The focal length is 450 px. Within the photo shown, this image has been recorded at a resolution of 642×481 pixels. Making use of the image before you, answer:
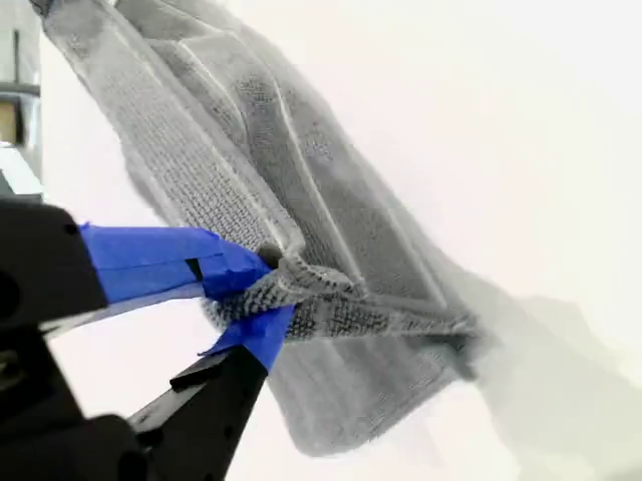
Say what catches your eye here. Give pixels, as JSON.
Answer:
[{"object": "towel", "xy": [331, 221]}]

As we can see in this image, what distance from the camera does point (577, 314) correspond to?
157 mm

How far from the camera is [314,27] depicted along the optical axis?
214 millimetres

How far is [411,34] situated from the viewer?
0.594ft

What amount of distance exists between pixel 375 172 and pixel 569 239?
82mm

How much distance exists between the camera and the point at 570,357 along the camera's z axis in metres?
0.161

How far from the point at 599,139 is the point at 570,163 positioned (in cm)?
1.1

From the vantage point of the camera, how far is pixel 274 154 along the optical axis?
0.203 metres

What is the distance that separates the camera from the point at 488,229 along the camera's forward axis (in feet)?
0.566

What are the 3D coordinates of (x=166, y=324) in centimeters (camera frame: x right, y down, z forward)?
(-12.6, 6.7, 36.2)

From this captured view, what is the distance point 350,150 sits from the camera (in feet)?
0.685

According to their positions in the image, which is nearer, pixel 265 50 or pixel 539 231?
pixel 539 231

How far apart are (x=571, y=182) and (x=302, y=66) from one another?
13.3 cm

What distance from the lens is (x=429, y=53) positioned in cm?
17.7

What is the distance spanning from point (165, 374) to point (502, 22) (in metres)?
0.349

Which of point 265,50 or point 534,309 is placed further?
point 265,50

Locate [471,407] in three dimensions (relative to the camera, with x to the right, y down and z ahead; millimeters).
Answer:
(61, 69, 188)
